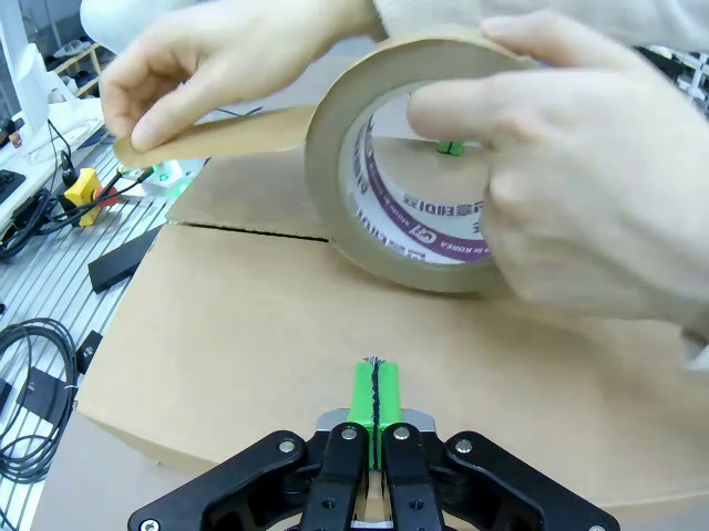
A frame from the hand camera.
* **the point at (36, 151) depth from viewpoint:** 698 mm.
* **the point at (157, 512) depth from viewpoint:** 72 mm.
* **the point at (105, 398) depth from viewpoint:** 160 mm.
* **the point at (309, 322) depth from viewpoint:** 187 mm.
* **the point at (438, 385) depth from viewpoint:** 162 mm.
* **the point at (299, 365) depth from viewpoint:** 173 mm.
